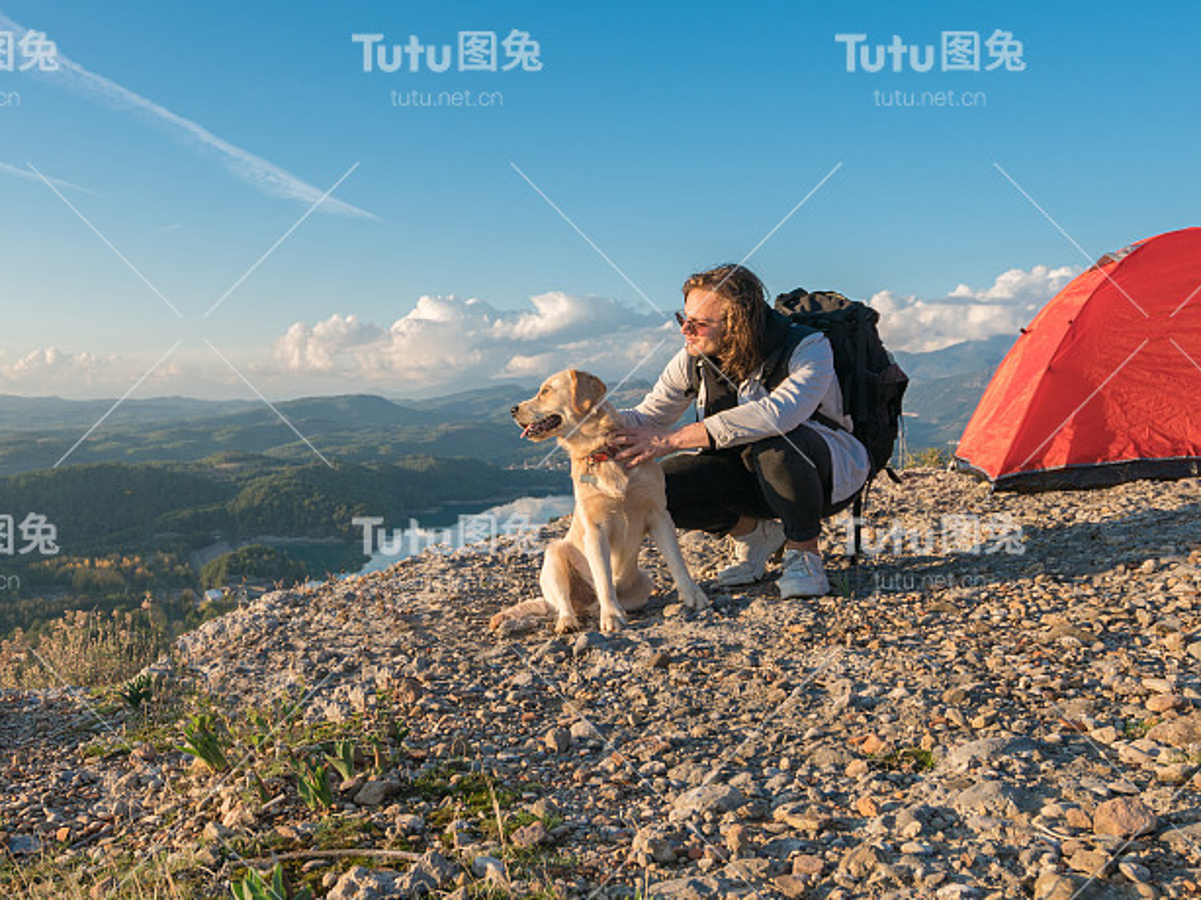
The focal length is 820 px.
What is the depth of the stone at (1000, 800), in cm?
321.3
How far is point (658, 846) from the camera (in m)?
3.133
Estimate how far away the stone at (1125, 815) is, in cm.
294.9
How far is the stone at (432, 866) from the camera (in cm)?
307.4
